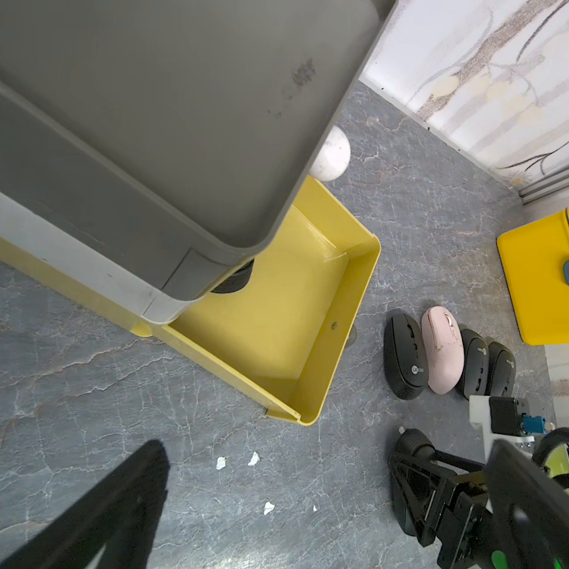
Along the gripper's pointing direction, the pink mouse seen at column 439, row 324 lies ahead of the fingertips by 0.30 m.
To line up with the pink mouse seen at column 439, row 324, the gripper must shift right.
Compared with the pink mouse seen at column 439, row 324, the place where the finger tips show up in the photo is lower.
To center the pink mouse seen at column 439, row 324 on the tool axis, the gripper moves 0.16 m to the right and 0.17 m down.
